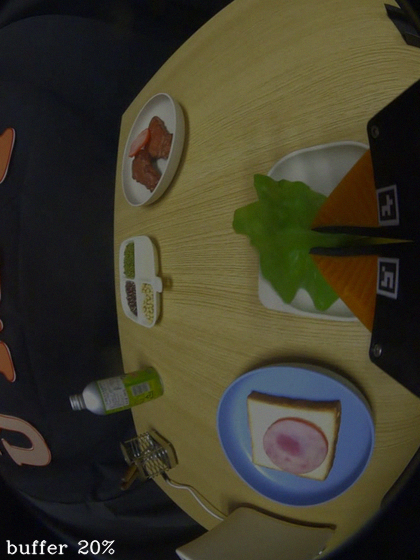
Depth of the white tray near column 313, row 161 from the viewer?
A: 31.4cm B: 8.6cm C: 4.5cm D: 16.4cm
D
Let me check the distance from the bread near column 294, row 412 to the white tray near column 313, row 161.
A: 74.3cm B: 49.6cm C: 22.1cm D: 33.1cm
C
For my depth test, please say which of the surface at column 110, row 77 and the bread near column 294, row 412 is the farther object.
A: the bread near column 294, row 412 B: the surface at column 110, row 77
B
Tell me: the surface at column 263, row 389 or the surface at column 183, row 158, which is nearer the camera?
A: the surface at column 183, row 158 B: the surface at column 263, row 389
B
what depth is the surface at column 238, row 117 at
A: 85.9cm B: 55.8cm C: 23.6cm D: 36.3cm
C
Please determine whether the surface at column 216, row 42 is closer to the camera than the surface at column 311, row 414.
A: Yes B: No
B
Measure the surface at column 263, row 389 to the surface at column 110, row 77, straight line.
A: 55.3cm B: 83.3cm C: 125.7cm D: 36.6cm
B
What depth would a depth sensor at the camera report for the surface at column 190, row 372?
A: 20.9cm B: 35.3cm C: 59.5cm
B
